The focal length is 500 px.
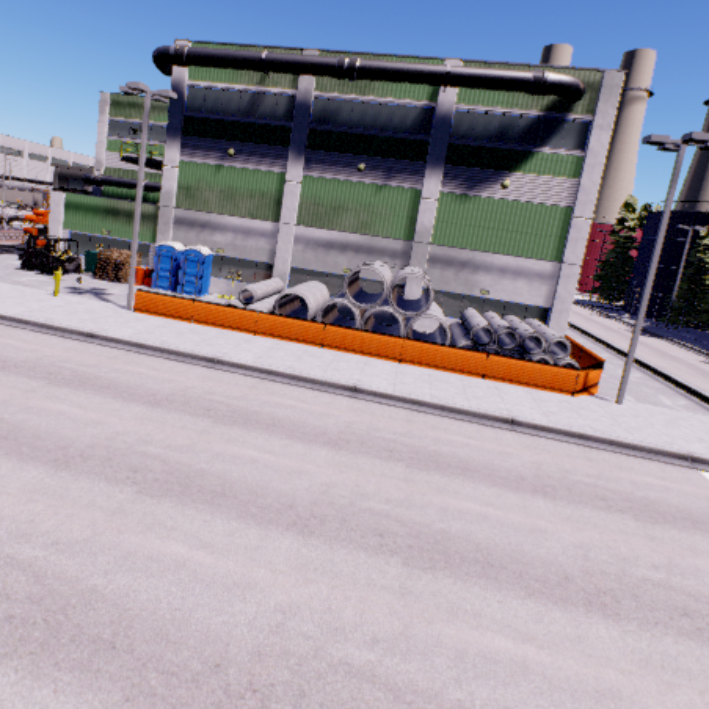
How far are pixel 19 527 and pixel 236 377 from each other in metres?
9.25

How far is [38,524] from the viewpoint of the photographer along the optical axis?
26.2 feet

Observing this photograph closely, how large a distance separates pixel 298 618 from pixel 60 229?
3264 cm

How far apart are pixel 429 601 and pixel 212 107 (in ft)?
96.3

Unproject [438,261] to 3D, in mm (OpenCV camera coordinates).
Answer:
(4688, -5513, 29188)

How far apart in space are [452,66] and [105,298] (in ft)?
71.1

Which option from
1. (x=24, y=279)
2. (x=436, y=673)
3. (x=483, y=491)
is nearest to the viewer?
(x=436, y=673)

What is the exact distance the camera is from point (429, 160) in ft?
91.0

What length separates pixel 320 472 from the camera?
11539 millimetres

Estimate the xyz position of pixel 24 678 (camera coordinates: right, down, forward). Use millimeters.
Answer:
(-3716, 3593, 5646)

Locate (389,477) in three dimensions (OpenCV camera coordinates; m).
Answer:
(0.72, 2.73, 11.98)

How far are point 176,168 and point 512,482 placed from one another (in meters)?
26.5

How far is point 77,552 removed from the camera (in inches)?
299

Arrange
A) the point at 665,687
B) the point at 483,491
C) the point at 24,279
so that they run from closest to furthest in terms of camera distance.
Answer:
the point at 665,687
the point at 483,491
the point at 24,279

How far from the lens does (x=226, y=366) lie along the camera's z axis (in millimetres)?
17482

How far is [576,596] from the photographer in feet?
30.3

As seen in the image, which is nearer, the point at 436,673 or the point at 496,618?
the point at 436,673

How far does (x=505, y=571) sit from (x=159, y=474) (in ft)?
22.0

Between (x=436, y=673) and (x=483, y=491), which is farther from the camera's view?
(x=483, y=491)

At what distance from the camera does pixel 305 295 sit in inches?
971

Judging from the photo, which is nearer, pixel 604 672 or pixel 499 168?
pixel 604 672

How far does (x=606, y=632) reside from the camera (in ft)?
28.0

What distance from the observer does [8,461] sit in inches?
372
